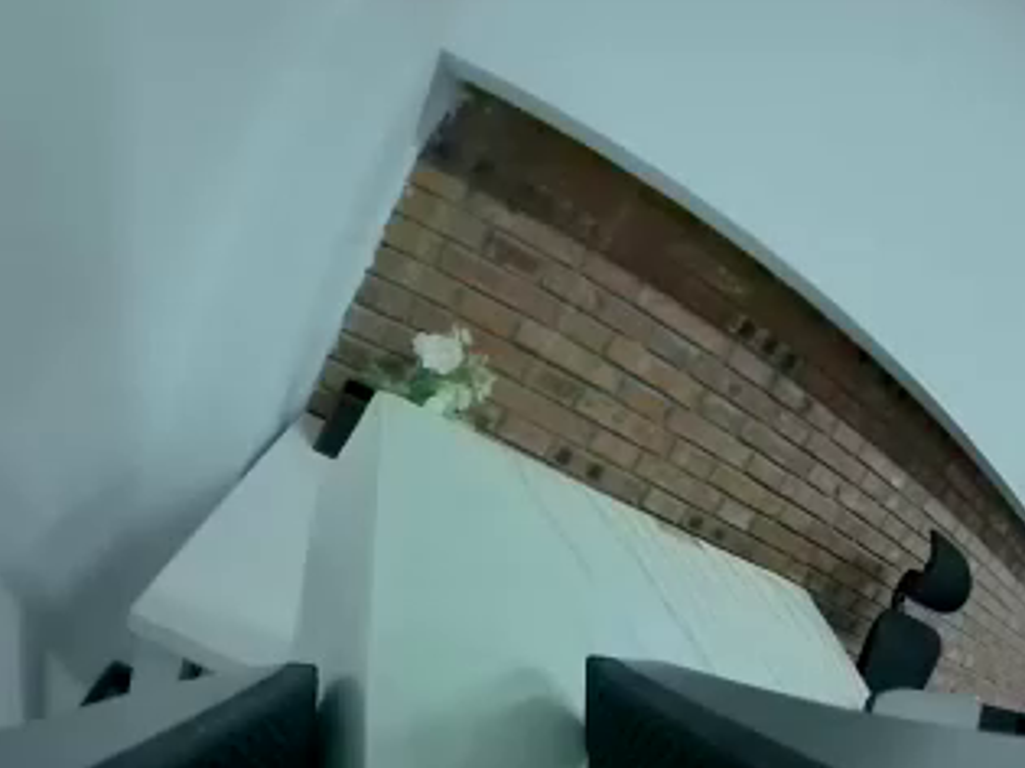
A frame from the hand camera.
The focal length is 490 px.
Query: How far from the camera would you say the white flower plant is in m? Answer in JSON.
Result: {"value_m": 0.810}
